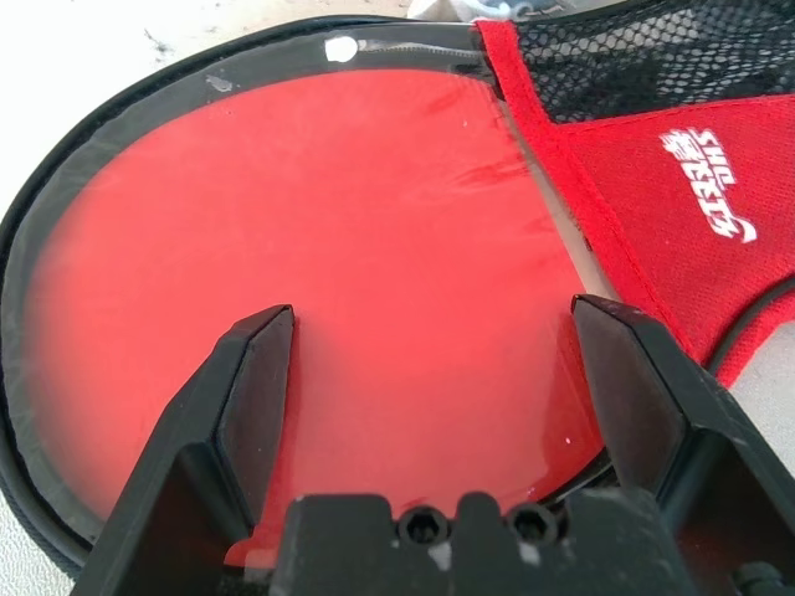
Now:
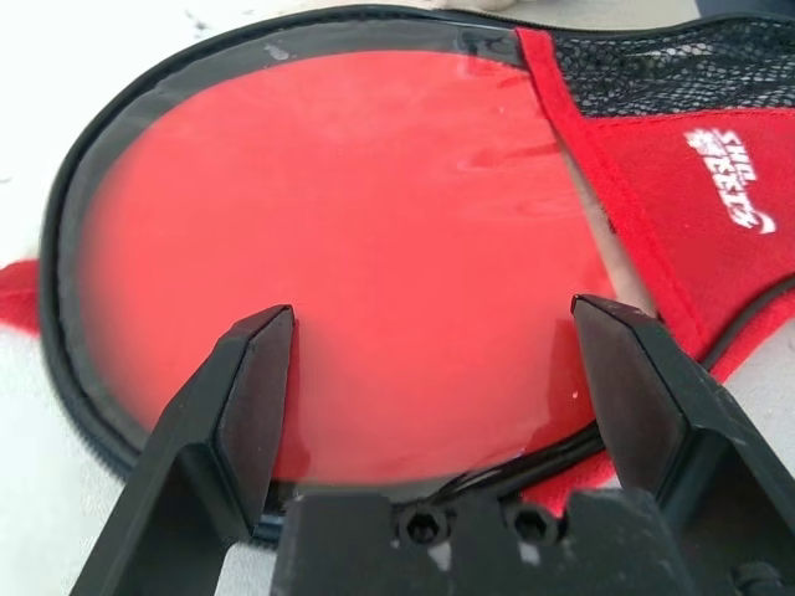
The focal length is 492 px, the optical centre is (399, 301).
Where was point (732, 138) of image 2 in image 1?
[709, 138]
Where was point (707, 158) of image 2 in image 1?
[684, 163]
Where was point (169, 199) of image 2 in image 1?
[127, 243]
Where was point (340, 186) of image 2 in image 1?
[304, 218]
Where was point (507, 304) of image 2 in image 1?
[482, 336]
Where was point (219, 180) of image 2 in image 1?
[177, 219]
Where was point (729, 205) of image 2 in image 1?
[709, 214]
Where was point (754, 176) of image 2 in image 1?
[733, 180]
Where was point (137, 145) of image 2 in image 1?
[90, 187]
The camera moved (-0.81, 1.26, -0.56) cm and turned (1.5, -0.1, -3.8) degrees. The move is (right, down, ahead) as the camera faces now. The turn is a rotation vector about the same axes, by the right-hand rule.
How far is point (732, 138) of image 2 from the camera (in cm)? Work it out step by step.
Match in image 1: (709, 138)
Lens distortion: small
With the camera's turn undone = (709, 138) rotated by (-1.5, 0.1, 3.8) degrees = (717, 173)
Parallax in y = 173 - 138 = 35 px
Pixels from centre = 173 - 301 = -128 px
Depth = (focal length × move down - pixels from centre × move ahead) / parallax = (492 × 1.26 - (-128) × (-0.56)) / 35 = (619.92 - 71.68) / 35 = 548.24 / 35 = 15.7 cm
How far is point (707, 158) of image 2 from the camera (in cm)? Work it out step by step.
Match in image 1: (684, 163)
Lens distortion: small
With the camera's turn undone = (684, 163) rotated by (-1.5, 0.1, 3.8) degrees = (691, 196)
Parallax in y = 196 - 158 = 38 px
Pixels from centre = 196 - 301 = -105 px
Depth = (focal length × move down - pixels from centre × move ahead) / parallax = (492 × 1.26 - (-105) × (-0.56)) / 38 = (619.92 - 58.8) / 38 = 561.12 / 38 = 14.8 cm
